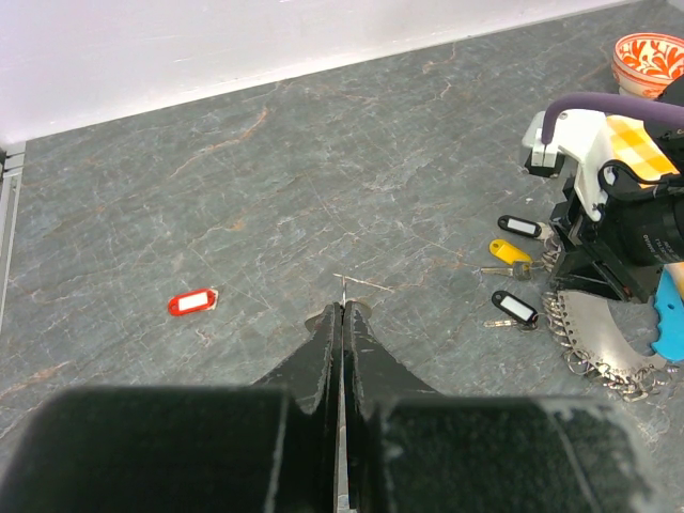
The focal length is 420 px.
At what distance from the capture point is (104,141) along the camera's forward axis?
1.928 feet

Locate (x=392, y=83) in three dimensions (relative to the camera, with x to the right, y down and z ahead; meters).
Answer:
(0.068, -0.266, 0.639)

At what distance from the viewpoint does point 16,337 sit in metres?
0.426

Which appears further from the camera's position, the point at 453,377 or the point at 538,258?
the point at 538,258

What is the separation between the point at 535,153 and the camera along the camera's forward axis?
0.282 metres

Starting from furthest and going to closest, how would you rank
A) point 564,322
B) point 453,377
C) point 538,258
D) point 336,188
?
point 336,188 > point 538,258 > point 564,322 > point 453,377

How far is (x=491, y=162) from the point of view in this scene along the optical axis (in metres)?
0.538

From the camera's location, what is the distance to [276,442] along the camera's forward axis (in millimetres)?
33

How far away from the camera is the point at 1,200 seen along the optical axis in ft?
1.766

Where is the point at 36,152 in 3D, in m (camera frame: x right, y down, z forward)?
(-0.437, -0.149, 0.582)

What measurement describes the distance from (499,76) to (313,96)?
288 mm

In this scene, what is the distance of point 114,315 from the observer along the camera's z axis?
434 mm

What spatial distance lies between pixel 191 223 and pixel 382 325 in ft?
0.848

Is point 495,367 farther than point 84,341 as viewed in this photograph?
No

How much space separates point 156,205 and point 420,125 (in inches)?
14.35

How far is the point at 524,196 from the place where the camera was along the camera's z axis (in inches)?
19.90

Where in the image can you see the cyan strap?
(672,322)

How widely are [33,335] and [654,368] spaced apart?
609 millimetres
